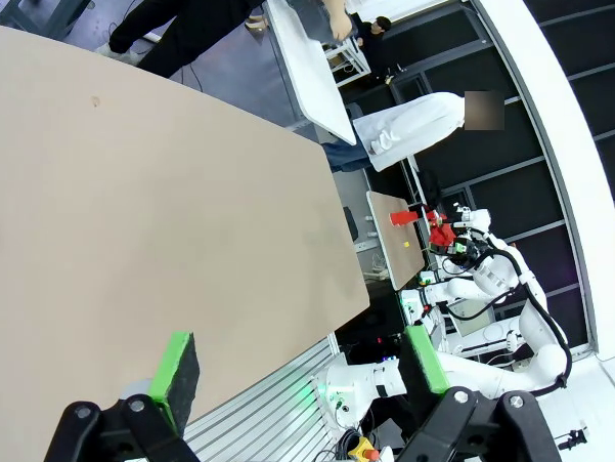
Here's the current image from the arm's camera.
Range to the beige table seen at x=128, y=189?
0.50 meters

Is point x=268, y=229 less than 0.4 meters from the camera?
nope

Can you tell if point x=12, y=412 is more than 0.19 meters away from the camera?
yep

What's the spatial distance between the beige table seen at x=128, y=189 and point x=491, y=85?
3.97 meters

What's the camera depth reading for point x=583, y=336?
3.10 meters

Estimate the distance from the camera to point x=491, y=85.
3.43 meters

How far away does point x=517, y=106 sit from the point where this was shot?
3.32 meters

